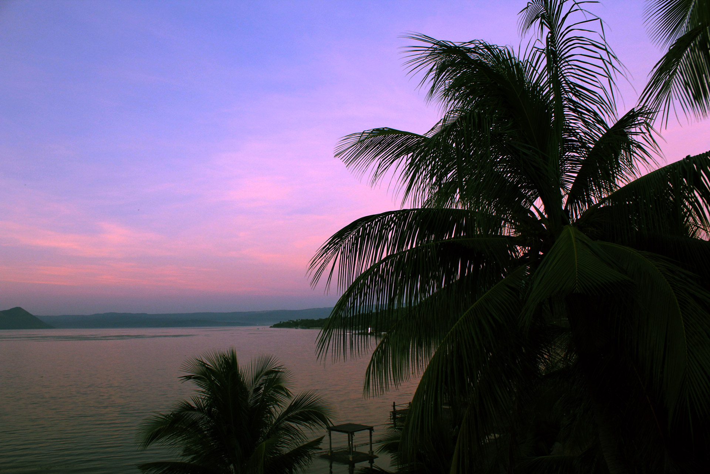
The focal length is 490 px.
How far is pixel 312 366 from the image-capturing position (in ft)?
261

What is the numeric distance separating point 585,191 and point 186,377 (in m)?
10.4

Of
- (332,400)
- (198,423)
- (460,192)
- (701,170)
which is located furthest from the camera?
(332,400)

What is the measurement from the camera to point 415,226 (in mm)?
6023

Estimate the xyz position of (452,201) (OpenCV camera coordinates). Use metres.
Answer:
(1.10, -0.40, 5.52)

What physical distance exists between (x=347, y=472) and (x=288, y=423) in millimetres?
15657

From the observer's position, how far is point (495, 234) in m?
5.88

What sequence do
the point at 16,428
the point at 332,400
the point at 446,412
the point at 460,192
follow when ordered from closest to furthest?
the point at 460,192 < the point at 446,412 < the point at 16,428 < the point at 332,400

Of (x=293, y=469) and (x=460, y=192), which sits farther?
(x=293, y=469)

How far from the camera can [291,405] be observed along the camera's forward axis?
513 inches

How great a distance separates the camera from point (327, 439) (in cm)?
3584

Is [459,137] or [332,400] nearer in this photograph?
[459,137]

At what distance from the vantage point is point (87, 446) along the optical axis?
32.7m

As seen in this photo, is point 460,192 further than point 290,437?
No

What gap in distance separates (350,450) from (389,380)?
1854cm

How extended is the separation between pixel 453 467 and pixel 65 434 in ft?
132

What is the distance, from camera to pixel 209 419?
1243 centimetres

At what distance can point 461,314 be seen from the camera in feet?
18.4

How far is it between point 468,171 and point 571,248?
5.82 ft

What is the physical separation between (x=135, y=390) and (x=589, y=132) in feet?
197

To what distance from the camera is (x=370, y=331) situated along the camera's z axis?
6.17 m

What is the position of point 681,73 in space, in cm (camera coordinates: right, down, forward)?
(332, -166, 496)

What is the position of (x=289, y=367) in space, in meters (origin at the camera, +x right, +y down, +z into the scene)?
(-10.18, 20.34, 76.00)
